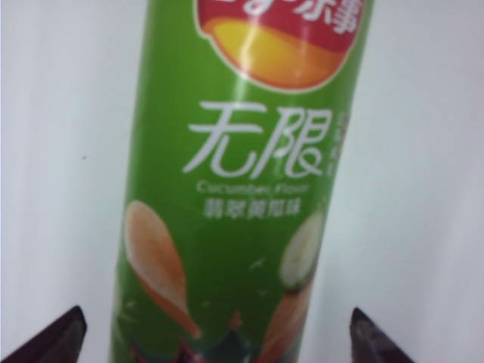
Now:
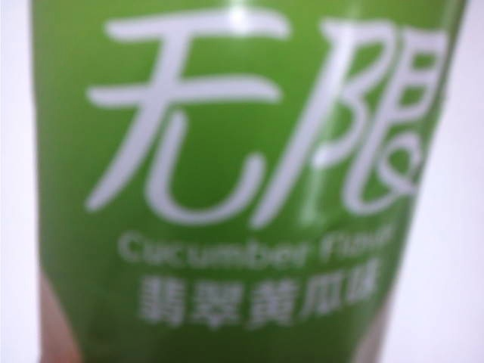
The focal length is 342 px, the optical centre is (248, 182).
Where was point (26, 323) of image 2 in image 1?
out of view
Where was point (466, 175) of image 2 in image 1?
out of view
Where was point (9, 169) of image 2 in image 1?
out of view
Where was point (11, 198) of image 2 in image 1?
out of view
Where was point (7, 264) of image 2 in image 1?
out of view
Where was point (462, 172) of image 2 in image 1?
out of view
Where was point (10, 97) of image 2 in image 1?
out of view
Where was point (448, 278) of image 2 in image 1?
out of view
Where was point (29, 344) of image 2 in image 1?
out of view
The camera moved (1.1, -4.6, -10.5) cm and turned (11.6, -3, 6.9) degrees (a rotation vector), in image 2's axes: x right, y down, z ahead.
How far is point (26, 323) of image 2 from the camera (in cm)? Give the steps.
Same point in image 1: out of view, so can't triangulate
Depth ≈ 27.4 cm
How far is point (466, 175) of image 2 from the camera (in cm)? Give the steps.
Same point in image 1: out of view, so can't triangulate
Depth ≈ 23.6 cm
